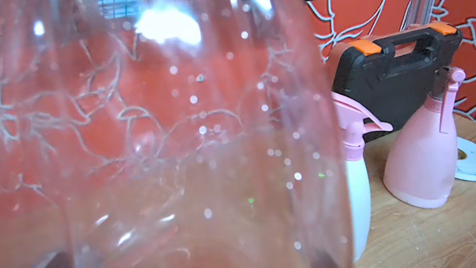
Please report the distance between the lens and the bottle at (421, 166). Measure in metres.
About 0.432 metres.
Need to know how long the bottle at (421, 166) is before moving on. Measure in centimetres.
About 18.4 centimetres.
